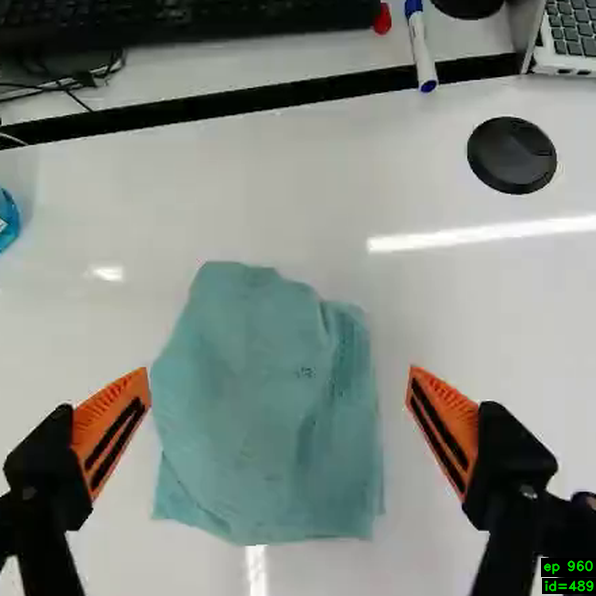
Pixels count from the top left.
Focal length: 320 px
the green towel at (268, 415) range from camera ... 25.7cm
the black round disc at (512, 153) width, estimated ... 9.1cm
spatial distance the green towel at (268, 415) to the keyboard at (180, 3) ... 43.9cm
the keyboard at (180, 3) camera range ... 34.8cm
